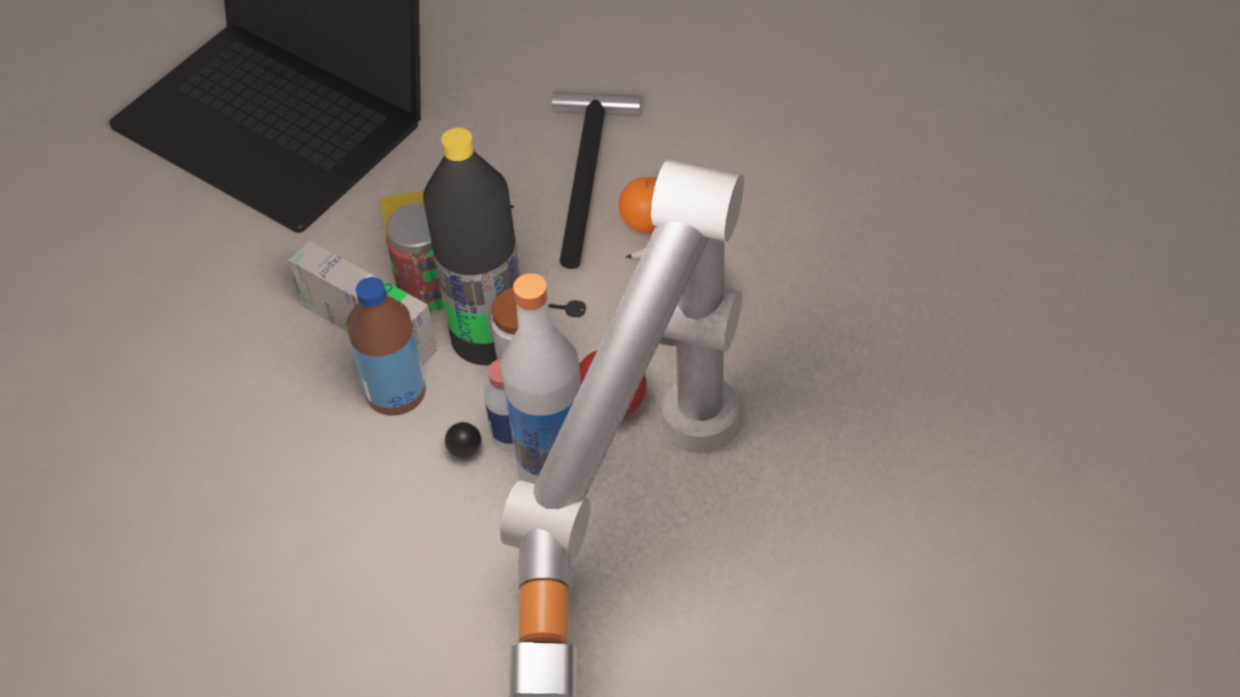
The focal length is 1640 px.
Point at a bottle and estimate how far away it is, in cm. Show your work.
Position in the image: (470, 243)
Edge pixels: (434, 254), (514, 238)
Apparent size = sqrt((514 - 434)^2 + (254 - 238)^2) = 82 px
Real size: about 8.4 cm
Depth = focal length * real size / apparent size = 1640 * 8.4 / 82 = 168.0 cm
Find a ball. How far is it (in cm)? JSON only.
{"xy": [462, 439], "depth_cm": 172.5}
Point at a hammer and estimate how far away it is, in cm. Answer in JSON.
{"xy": [587, 159], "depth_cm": 198.7}
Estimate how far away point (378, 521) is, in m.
1.710
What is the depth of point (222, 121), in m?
2.073
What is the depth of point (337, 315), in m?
1.852
